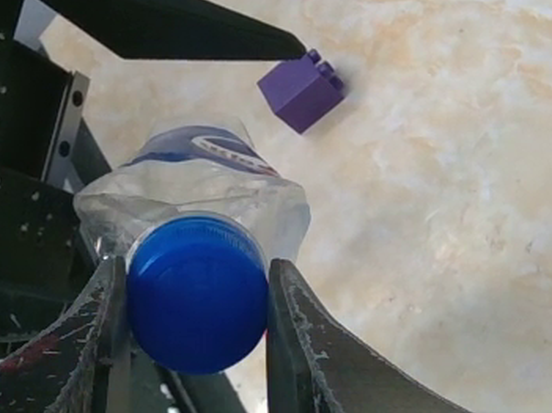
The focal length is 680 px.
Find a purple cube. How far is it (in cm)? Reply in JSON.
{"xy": [301, 87], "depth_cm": 42.0}
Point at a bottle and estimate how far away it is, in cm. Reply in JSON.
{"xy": [198, 184], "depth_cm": 17.9}
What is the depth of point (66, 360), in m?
0.089
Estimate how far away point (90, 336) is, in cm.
9.8
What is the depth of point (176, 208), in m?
0.173
